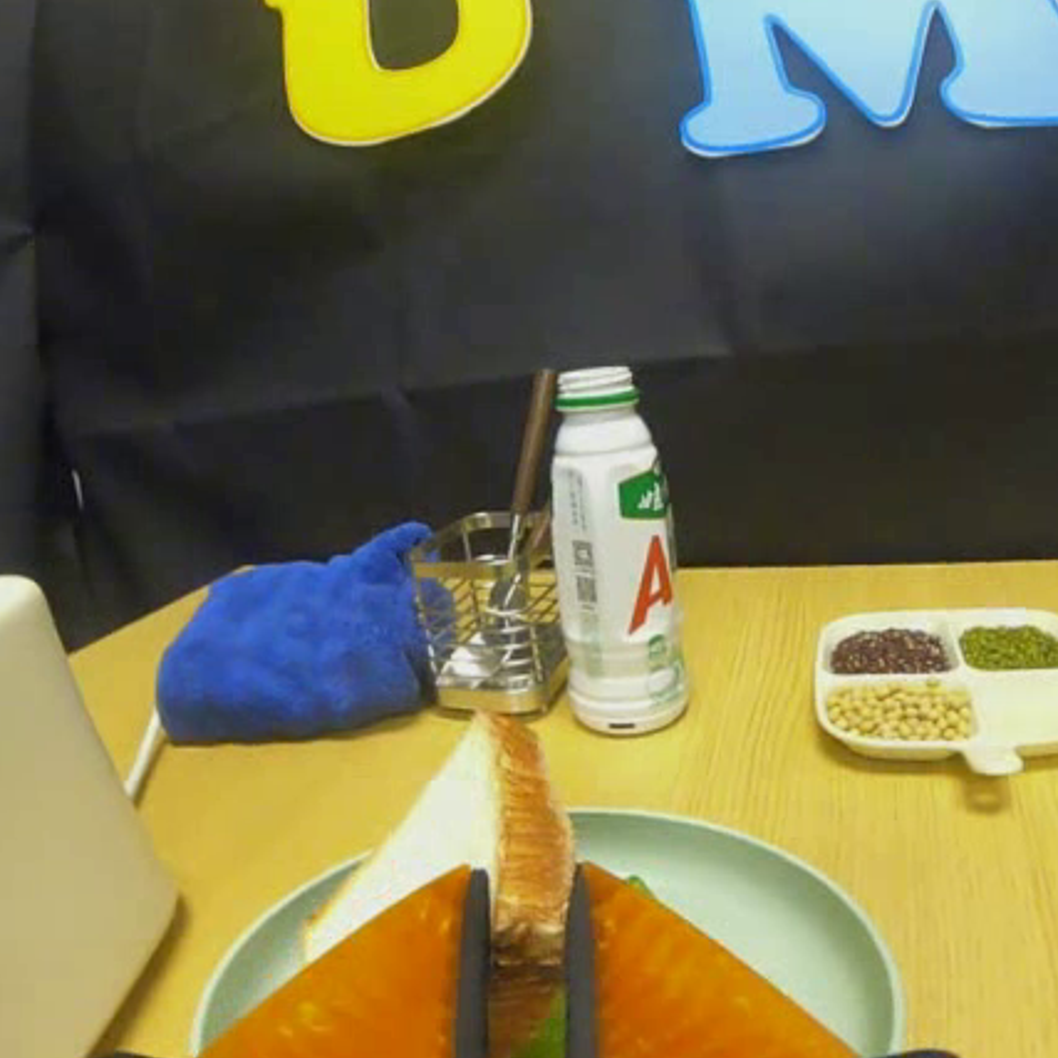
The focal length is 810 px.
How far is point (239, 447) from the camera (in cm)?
83.6
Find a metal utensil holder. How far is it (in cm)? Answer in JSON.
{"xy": [486, 615], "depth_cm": 44.9}
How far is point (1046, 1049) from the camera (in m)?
0.161
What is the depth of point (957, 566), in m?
0.571
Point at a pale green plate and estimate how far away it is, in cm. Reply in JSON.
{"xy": [808, 932], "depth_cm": 22.1}
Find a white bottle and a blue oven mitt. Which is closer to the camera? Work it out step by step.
White bottle: pixel (620, 553), depth ≈ 38.5 cm
Blue oven mitt: pixel (293, 640), depth ≈ 45.3 cm
Comparison: 38.5 < 45.3
Answer: white bottle
